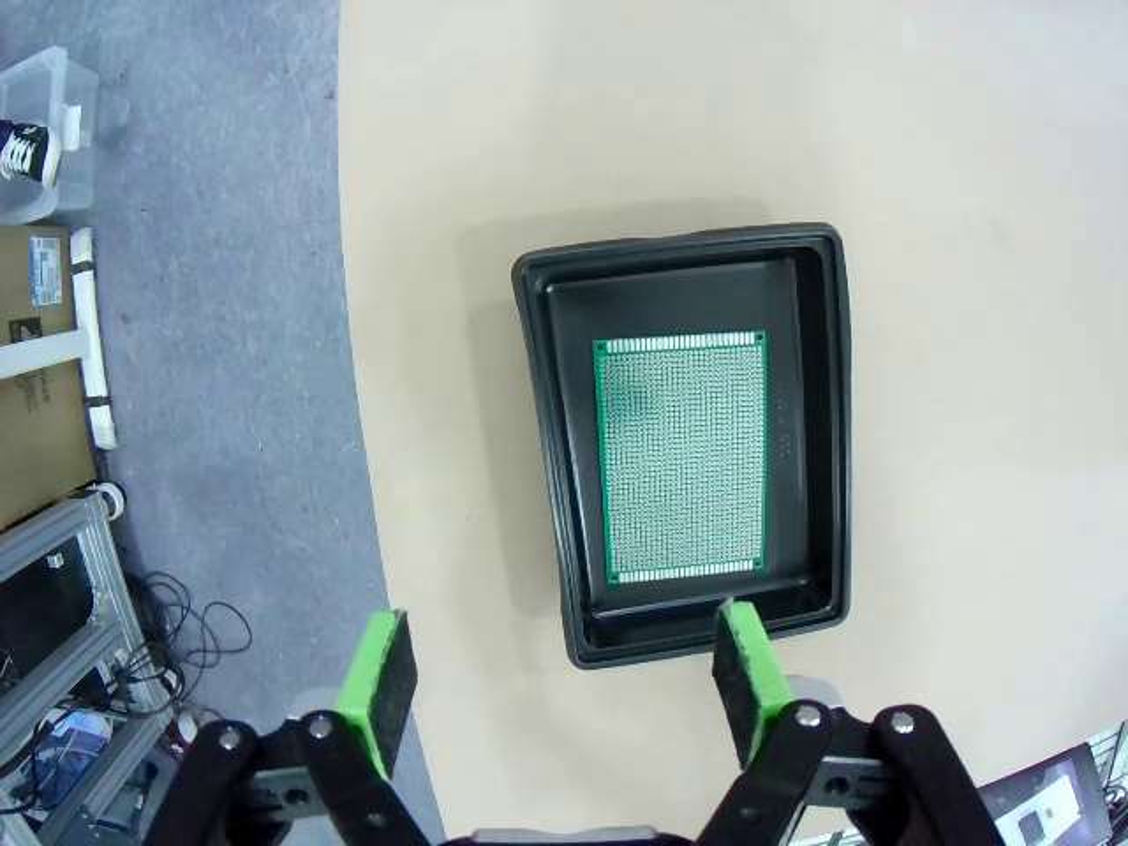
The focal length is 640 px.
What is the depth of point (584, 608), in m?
0.293
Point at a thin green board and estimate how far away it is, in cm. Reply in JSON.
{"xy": [679, 397], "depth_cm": 28.4}
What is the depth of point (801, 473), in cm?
29.4
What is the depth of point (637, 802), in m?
0.350
